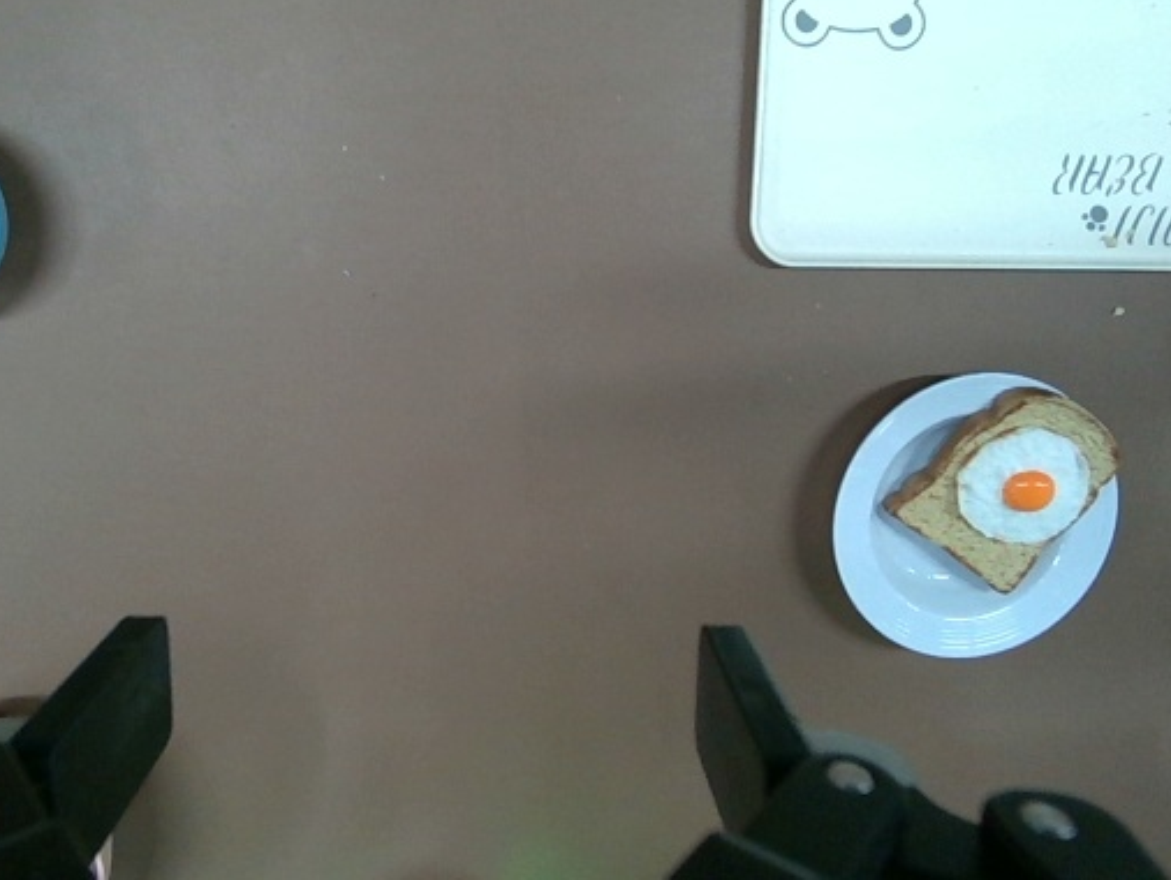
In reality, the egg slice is 8.3 cm wide.
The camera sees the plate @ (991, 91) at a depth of 64.3 cm.
